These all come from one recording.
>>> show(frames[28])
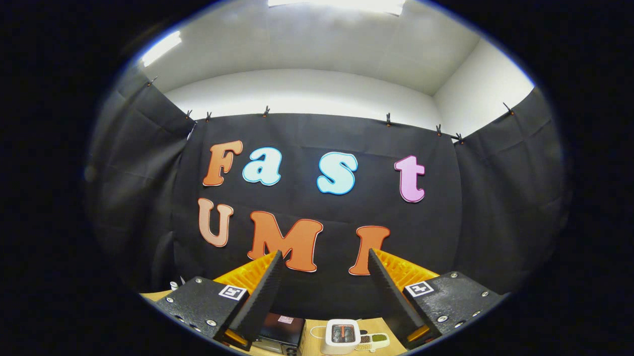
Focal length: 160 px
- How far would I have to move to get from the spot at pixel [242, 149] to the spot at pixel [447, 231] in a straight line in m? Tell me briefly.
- Estimated: 1.251 meters.
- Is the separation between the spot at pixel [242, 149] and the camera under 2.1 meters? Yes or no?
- Yes
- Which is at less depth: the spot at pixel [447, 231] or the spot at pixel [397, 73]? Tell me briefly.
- I'd say the spot at pixel [447, 231].
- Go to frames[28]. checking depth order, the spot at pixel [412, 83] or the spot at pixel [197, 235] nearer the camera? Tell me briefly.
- The spot at pixel [197, 235] is nearer the lens.
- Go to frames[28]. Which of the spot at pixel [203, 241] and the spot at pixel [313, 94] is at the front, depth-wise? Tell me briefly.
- Pretty sure it's the spot at pixel [203, 241].
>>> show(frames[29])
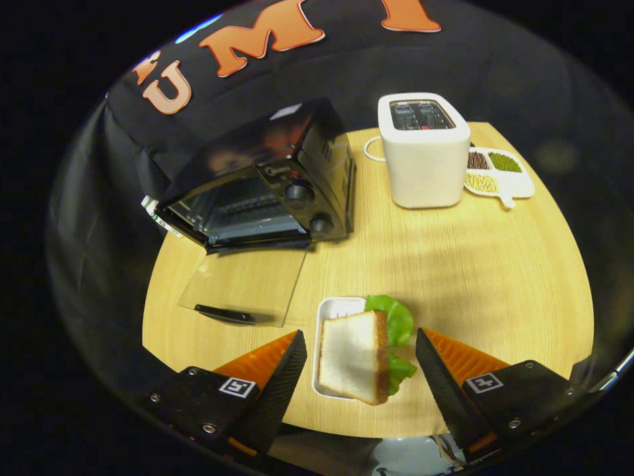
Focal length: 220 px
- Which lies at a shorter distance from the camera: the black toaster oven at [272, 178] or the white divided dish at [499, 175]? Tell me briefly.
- The black toaster oven is closest.
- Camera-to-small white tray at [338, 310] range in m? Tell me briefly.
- About 0.279 meters.
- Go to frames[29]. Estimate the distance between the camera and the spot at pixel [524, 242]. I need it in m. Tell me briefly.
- The spot at pixel [524, 242] sits about 0.214 meters away.
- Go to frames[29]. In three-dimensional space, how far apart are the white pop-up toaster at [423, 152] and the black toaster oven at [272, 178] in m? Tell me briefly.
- Somewhere around 0.189 meters.
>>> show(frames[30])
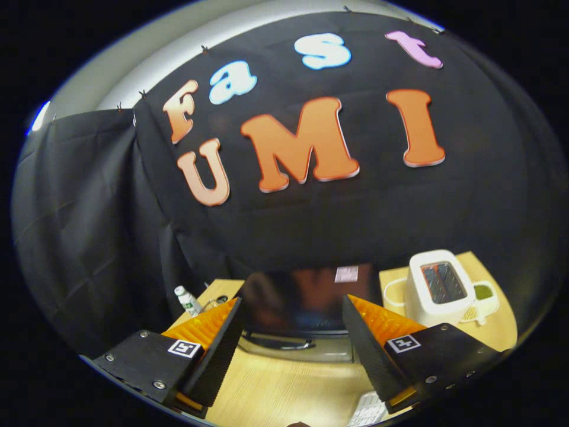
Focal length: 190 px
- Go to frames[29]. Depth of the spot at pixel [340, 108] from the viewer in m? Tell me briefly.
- Approximately 0.528 meters.
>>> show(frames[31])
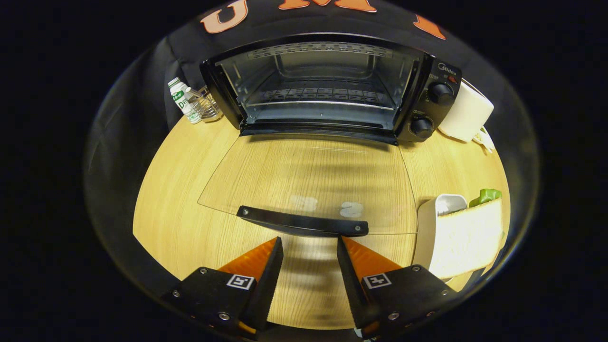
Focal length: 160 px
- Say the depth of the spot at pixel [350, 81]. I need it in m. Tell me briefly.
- About 0.268 meters from the camera.
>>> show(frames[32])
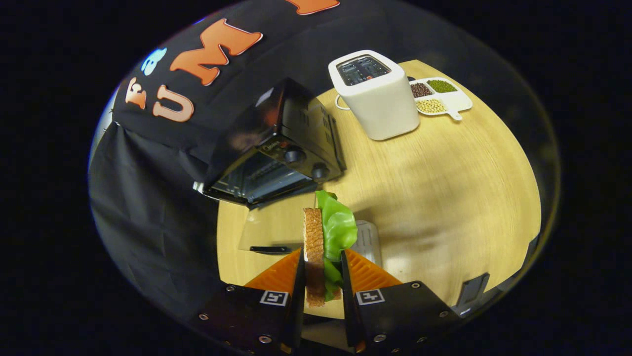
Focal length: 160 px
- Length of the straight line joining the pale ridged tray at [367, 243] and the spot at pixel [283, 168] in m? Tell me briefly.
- Best guess: 0.295 meters.
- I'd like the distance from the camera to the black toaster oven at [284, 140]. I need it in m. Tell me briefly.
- I'd estimate 0.218 meters.
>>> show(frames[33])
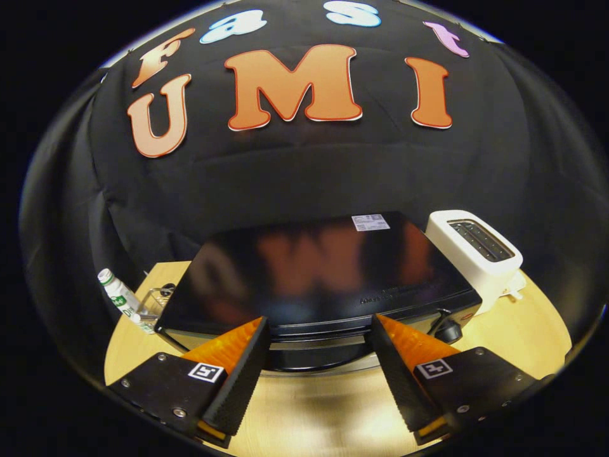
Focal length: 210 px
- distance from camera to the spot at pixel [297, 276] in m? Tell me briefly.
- Somewhere near 0.190 meters.
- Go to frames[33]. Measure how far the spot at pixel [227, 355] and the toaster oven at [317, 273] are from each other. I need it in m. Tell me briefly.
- Roughly 0.122 meters.
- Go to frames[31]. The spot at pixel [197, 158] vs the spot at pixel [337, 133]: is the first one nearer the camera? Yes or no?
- No
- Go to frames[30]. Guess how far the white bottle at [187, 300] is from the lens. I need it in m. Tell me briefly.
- It's roughly 0.466 meters from the lens.
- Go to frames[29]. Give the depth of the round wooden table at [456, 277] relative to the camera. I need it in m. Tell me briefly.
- 0.241 meters, roughly.
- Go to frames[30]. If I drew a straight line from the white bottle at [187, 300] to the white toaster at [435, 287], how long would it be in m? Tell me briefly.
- Around 0.633 meters.
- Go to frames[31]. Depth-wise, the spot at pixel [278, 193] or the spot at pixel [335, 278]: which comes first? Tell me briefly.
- The spot at pixel [335, 278] is in front.
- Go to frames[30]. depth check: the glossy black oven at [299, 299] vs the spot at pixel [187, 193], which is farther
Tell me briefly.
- The spot at pixel [187, 193] sits farther back.
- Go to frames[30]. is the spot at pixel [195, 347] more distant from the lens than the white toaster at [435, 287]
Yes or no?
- No
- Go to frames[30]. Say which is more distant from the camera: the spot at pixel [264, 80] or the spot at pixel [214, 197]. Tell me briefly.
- It's the spot at pixel [214, 197].
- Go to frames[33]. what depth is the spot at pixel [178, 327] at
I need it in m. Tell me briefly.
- The camera is 0.140 meters from the spot at pixel [178, 327].
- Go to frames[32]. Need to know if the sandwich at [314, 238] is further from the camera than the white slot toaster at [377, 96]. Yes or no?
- No
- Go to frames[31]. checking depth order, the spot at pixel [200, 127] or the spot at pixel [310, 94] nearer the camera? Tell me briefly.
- The spot at pixel [310, 94] is closer to the camera.
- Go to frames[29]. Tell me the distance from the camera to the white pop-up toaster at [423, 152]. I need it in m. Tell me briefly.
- 0.230 meters from the camera.
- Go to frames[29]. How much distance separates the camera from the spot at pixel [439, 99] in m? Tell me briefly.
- It's about 0.256 meters away.
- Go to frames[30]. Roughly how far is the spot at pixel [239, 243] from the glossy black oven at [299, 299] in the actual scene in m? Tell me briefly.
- Estimated: 0.569 meters.
